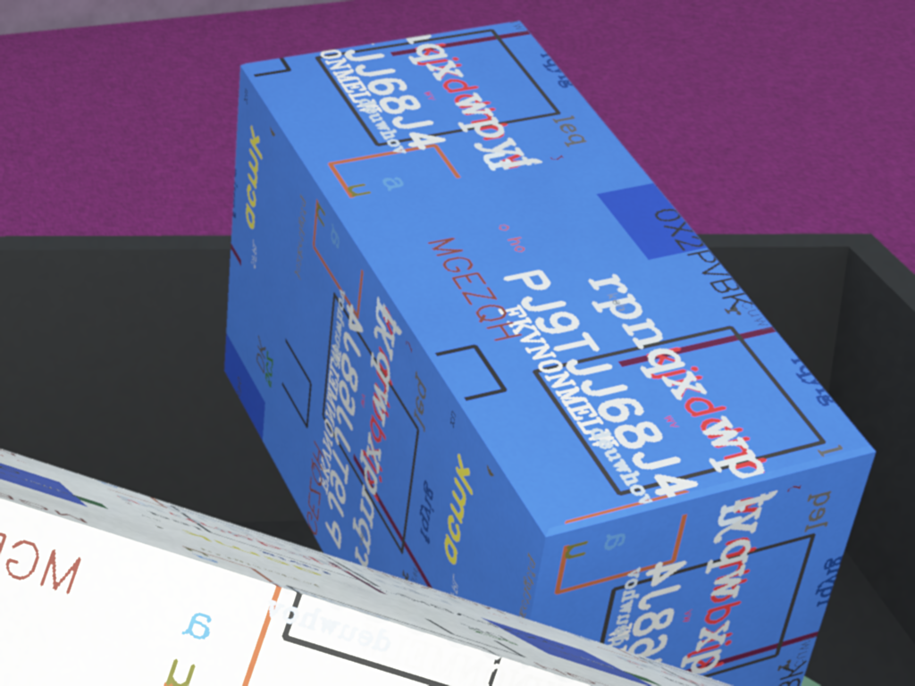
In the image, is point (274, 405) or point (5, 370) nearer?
point (274, 405)

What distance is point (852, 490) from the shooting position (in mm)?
341

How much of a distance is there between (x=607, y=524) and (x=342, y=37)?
12.897 feet

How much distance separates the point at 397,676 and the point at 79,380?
314mm

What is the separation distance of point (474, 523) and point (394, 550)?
0.127 ft

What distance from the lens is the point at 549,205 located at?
0.375m

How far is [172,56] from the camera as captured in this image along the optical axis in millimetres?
3991

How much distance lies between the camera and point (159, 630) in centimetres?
20.9

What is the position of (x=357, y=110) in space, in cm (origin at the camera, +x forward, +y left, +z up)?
(39.1, 1.8, 4.2)

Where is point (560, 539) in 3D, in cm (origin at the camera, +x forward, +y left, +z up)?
(31.7, -1.5, -2.9)

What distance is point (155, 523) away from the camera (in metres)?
0.241

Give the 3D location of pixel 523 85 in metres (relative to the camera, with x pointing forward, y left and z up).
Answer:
(0.403, -0.012, 0.048)

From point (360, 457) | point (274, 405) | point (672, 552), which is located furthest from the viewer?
point (274, 405)

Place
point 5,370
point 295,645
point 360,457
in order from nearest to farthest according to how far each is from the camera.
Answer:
point 295,645 → point 360,457 → point 5,370

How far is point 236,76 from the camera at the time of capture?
12.785 ft

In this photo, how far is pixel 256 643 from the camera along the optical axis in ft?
0.694

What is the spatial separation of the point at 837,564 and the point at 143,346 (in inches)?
8.50

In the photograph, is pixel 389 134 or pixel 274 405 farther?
pixel 274 405

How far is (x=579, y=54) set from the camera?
4.191 m

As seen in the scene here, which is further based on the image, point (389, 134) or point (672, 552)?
point (389, 134)

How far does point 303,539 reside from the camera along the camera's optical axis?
0.533 metres

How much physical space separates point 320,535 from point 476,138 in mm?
81

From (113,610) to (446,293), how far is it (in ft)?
0.503
